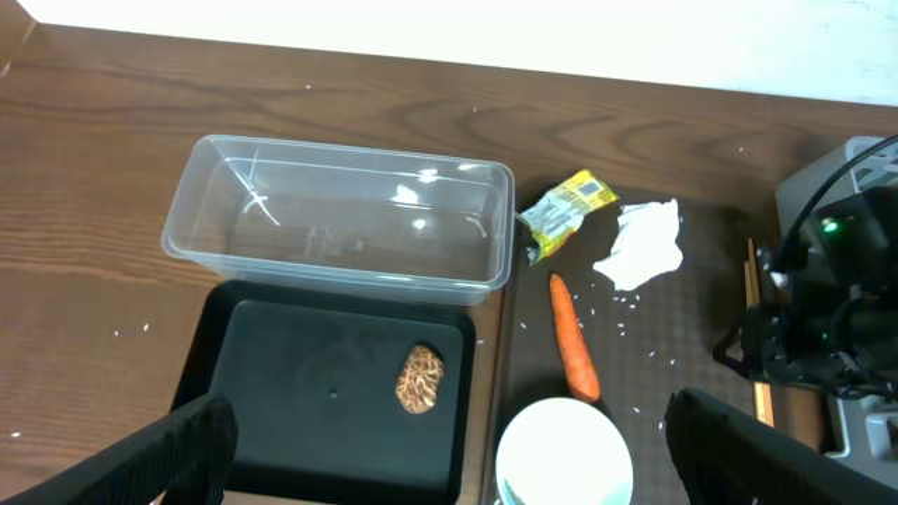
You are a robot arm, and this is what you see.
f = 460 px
In the end effector's own frame, reaching the white bowl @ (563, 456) takes a move of 0.105 m to the right, 0.287 m down and 0.228 m forward.
To line up with the small orange carrot, the gripper must shift right.
The gripper's remaining advance to be level with the small orange carrot is 0.279 m.
The approach depth from the fingertips to the black tray @ (298, 351) is about 0.307 m.
Compared with the fingertips, the black tray @ (298, 351) sits off to the side by 0.159 m to the left.
